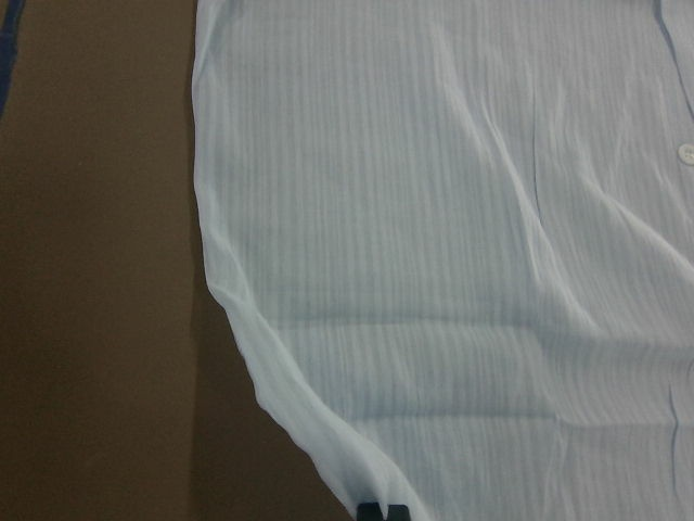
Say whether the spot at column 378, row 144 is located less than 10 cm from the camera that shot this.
no

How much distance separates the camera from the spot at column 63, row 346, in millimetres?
approximately 199 mm

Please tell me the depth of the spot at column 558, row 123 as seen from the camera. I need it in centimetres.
approximately 26.2 cm

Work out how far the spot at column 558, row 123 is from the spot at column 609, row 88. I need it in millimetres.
approximately 41 mm

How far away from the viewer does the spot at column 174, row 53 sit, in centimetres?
approximately 24.1 cm

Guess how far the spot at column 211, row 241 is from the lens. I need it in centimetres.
approximately 21.8 cm

